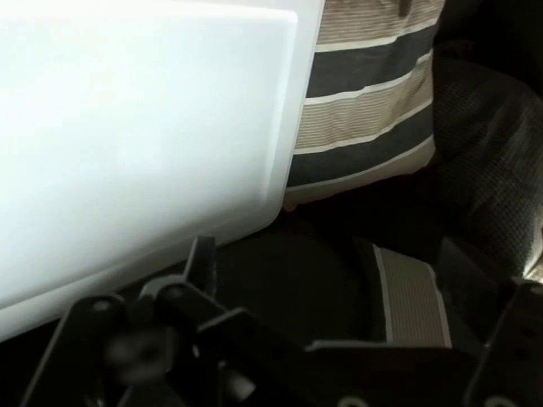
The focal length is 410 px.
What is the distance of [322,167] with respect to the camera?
0.748 meters

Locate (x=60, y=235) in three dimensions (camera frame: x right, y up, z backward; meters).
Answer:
(-0.236, -0.036, -0.451)

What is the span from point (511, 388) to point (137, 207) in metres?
0.484

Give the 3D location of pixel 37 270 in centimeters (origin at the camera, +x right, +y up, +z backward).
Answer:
(-26.0, -7.5, -44.7)

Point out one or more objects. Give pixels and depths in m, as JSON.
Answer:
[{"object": "rectangular white plastic lid", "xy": [78, 141], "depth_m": 0.419}]

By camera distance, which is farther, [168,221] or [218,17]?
[168,221]

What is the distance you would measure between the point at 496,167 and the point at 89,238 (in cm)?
83.5

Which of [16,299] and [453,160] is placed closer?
[16,299]

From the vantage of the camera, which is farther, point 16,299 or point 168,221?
point 168,221

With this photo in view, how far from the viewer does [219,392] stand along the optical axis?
10.2 cm

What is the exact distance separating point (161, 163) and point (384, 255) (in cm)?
44.8

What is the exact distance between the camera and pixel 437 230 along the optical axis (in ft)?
2.950

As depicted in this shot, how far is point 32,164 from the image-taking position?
39.4 centimetres

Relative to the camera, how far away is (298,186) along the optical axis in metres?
0.745

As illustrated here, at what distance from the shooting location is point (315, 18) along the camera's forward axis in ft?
1.789

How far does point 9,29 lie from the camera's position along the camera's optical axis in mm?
330

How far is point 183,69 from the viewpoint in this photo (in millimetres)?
466

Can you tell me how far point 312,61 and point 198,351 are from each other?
0.571 m
